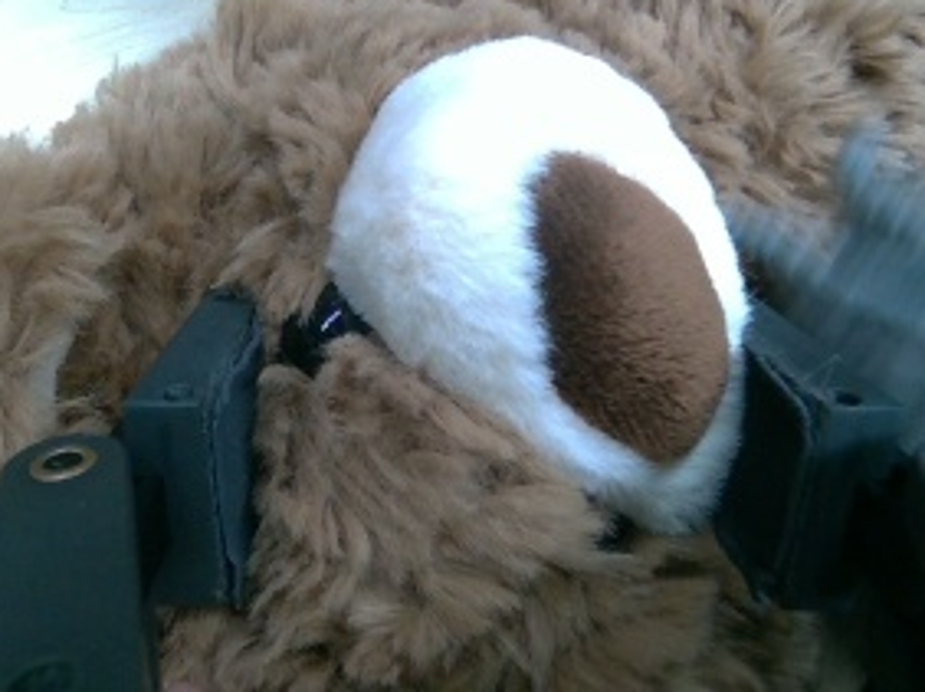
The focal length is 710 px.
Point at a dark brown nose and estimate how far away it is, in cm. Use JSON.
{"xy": [628, 300], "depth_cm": 8.1}
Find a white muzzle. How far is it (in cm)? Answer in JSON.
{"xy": [490, 234], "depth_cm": 8.3}
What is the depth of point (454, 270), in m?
0.082
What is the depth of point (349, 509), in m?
0.084
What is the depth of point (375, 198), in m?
0.088
